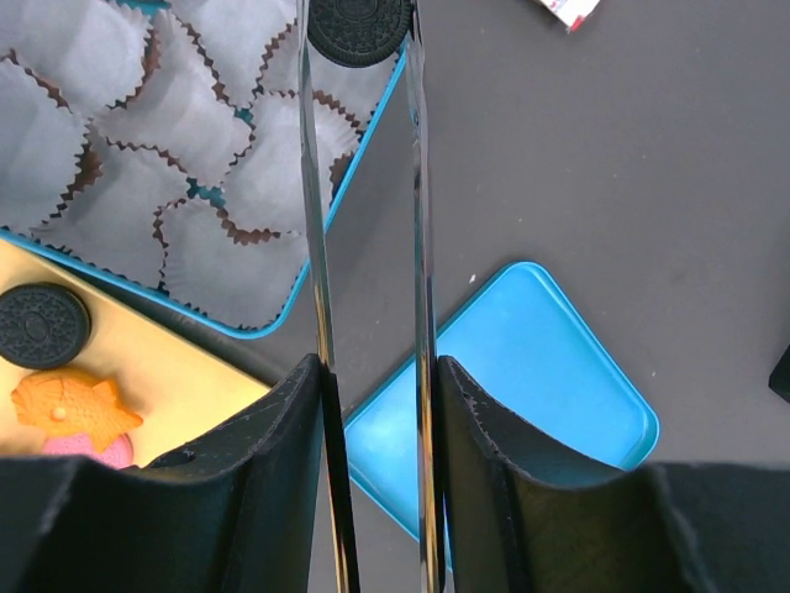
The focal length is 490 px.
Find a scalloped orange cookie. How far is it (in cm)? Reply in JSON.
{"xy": [67, 402], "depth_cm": 25.0}
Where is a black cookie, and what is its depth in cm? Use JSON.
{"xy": [45, 320], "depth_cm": 24.8}
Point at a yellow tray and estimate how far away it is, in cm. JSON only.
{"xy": [185, 392], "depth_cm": 28.2}
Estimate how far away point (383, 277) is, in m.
0.307
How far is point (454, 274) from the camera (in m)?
0.319
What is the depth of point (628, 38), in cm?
33.3
